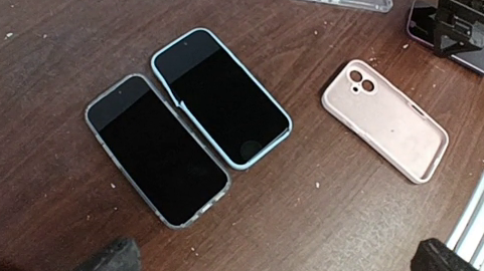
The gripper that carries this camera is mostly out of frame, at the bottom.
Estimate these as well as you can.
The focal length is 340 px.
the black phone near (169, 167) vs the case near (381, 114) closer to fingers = black phone
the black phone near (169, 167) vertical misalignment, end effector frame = 3.9 inches down
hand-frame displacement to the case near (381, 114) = 4.6 inches right / 3.6 inches down / 10.2 inches forward
